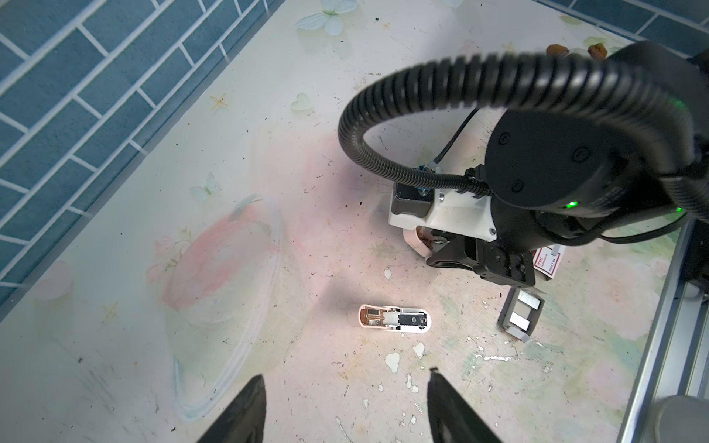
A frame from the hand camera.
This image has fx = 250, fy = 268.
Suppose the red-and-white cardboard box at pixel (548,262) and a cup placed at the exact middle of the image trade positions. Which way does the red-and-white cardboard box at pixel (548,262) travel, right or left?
Left

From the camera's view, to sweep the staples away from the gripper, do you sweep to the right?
Yes

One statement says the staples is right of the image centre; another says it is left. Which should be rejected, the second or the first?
The second

